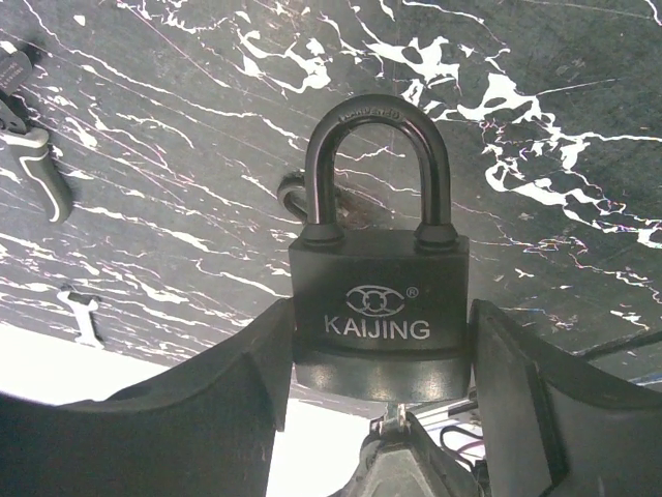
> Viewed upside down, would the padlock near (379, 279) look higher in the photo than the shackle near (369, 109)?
Yes
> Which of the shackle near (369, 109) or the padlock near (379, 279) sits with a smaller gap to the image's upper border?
The shackle
